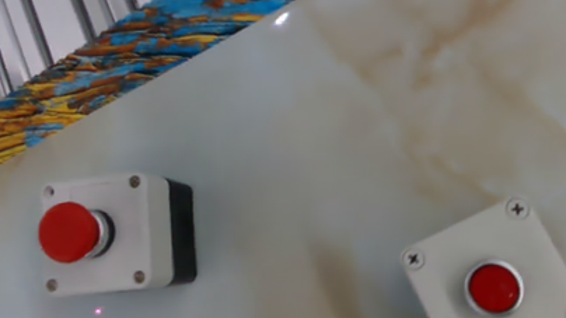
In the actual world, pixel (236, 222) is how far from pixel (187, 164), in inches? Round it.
2 in
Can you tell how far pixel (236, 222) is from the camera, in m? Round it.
0.45 m
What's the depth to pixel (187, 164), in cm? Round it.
47 cm
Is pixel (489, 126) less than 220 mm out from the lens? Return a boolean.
false
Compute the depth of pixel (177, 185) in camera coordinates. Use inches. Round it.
17 in
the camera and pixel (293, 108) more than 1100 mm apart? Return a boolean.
false
